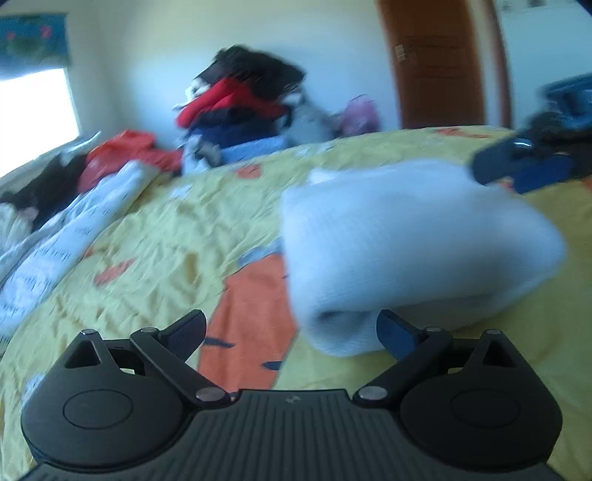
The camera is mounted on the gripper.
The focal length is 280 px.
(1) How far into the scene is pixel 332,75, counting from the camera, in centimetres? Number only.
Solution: 201.5
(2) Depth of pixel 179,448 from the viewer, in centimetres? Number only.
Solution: 4.1
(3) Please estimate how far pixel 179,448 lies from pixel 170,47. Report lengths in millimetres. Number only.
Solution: 2878
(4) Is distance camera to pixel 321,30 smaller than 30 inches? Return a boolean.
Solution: false
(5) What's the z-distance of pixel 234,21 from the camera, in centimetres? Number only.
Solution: 178.7
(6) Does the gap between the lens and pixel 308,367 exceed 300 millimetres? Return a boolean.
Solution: false
